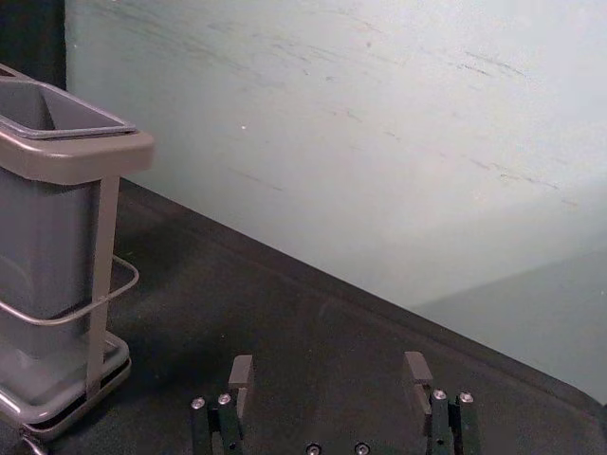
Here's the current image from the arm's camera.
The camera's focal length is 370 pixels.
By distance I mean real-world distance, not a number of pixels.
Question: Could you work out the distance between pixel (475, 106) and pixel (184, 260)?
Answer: ~50.0 centimeters

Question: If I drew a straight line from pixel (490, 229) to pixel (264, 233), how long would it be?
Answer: 43.4 centimeters

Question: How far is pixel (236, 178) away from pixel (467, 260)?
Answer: Around 47.1 centimeters, point to point.

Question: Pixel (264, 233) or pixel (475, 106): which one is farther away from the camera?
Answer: Pixel (264, 233) lies farther out.

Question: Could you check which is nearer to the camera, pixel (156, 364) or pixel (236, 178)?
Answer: Closer: pixel (156, 364)

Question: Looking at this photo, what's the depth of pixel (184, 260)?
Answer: Approximately 36.8 centimeters.

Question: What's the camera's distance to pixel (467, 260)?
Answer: That's 68.0 centimeters.

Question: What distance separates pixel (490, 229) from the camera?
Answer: Depth: 64.8 centimeters.

